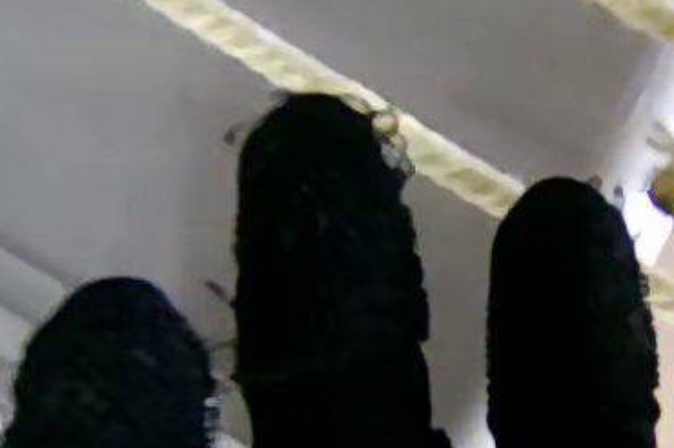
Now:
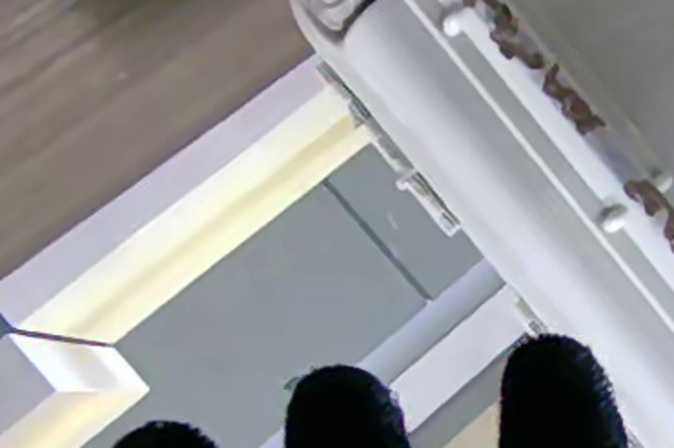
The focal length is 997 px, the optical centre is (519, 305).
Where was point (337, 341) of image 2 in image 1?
out of view
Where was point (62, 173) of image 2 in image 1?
out of view
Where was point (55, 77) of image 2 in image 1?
out of view
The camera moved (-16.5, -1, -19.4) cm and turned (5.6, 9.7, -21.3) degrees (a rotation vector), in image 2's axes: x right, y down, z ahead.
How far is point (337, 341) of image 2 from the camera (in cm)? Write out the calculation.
Same point in image 1: out of view, so can't triangulate
Depth by eye ~ 55.4 cm
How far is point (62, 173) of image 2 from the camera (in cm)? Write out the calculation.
Same point in image 1: out of view, so can't triangulate
Depth by eye ~ 44.7 cm
